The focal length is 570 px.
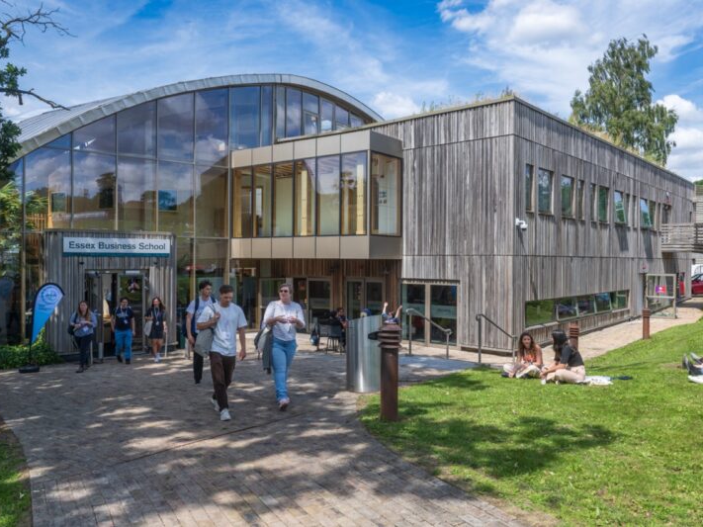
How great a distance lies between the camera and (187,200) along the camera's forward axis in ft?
60.7

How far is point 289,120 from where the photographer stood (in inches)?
853

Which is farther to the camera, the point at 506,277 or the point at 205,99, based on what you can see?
the point at 205,99

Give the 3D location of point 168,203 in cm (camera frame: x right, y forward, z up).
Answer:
(-582, 1795, 192)

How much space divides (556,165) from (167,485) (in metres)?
16.1

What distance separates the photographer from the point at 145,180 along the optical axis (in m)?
17.4

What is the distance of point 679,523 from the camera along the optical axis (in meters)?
4.28

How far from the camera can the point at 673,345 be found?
14.4 m

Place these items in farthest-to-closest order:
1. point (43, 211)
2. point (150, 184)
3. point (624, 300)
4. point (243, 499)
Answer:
1. point (624, 300)
2. point (150, 184)
3. point (43, 211)
4. point (243, 499)

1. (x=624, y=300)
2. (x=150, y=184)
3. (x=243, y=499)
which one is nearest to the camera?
(x=243, y=499)

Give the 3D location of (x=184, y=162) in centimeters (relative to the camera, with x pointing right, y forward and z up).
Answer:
(-544, 1838, 328)

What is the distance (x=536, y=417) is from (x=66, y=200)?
44.2 ft

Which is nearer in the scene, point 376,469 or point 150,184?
point 376,469

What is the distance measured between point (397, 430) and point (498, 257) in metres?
9.81

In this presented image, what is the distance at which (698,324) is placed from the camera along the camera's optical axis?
19.1 m

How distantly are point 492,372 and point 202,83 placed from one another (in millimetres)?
13376

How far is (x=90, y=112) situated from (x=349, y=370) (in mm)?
11327

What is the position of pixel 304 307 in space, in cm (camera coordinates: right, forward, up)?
(-167, 1987, -152)

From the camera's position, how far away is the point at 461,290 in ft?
53.9

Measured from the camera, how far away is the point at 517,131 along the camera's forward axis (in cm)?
1570

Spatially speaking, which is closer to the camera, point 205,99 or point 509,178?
point 509,178

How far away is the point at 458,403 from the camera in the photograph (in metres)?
8.14

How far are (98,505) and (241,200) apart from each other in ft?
51.1
